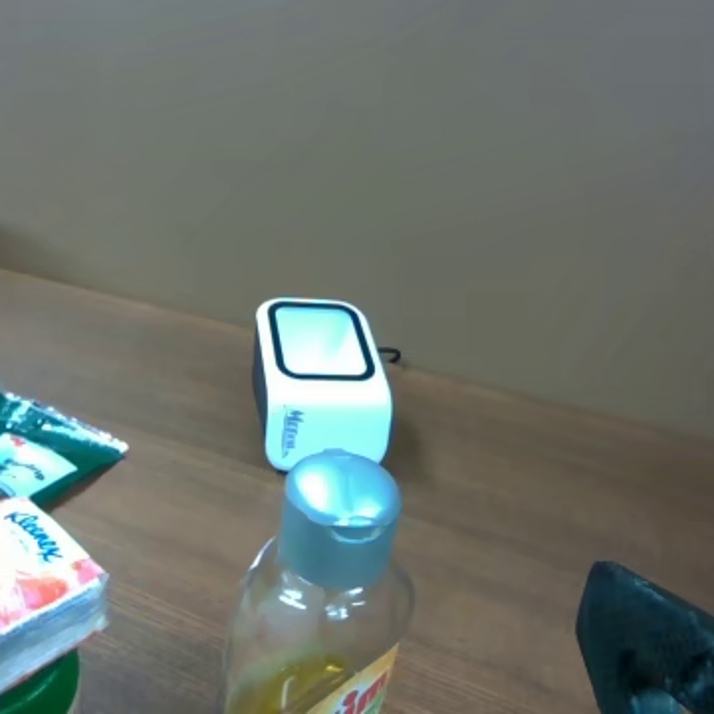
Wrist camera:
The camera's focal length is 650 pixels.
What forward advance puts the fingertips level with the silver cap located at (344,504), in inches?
2.5 inches from the fingertips.
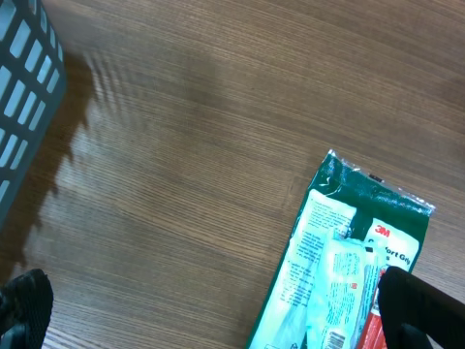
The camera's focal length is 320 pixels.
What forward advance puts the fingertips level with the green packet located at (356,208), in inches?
8.1 inches from the fingertips.
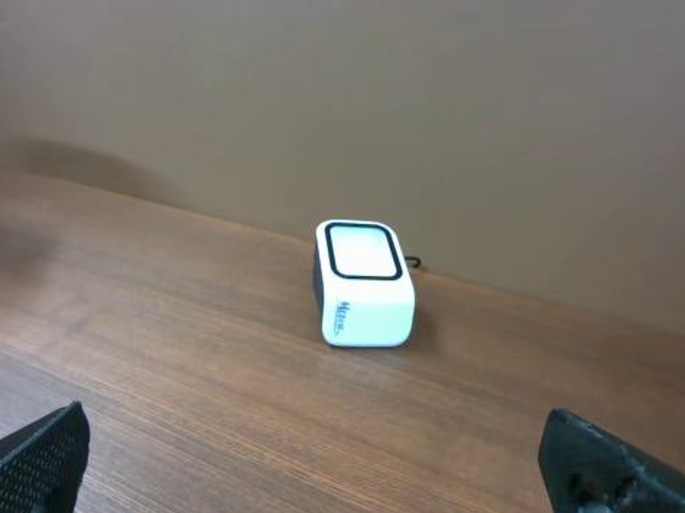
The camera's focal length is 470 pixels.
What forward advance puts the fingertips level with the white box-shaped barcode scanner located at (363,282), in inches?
12.9 inches from the fingertips.
